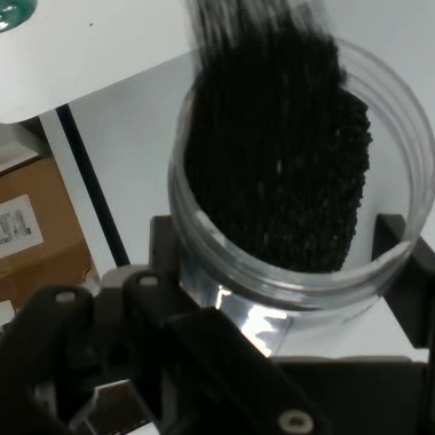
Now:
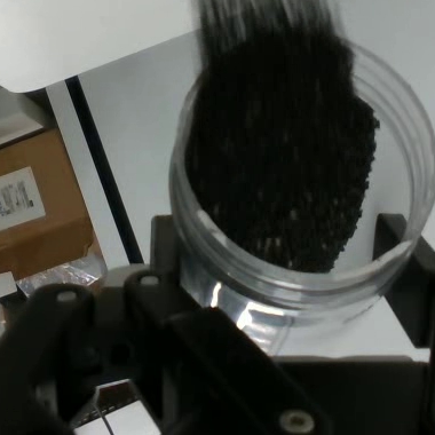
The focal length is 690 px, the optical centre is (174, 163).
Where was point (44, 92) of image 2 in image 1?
[37, 120]
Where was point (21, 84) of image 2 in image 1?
[9, 115]
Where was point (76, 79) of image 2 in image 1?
[66, 107]
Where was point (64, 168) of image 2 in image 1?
[60, 195]
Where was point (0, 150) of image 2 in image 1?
out of view
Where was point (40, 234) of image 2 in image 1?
[38, 261]
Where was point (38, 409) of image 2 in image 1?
on the gripper
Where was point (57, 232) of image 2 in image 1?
[55, 259]
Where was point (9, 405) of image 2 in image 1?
on the gripper
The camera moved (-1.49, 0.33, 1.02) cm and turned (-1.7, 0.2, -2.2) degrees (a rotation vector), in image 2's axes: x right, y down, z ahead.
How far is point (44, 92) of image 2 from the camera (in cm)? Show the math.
Same point in image 1: (37, 120)
Lens distortion: small
Without the rotation = (37, 120) rotated by (1.7, -0.2, 2.2) degrees = (36, 94)
Disparity in x = 36 − 44 = -8 px, too small to triangulate
Depth ≈ 124.9 cm
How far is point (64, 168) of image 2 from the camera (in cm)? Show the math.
Same point in image 1: (60, 195)
Lens distortion: small
Without the rotation = (60, 195) rotated by (1.7, -0.2, 2.2) degrees = (57, 170)
Disparity in x = 57 − 64 = -7 px, too small to triangulate
Depth ≈ 121.9 cm
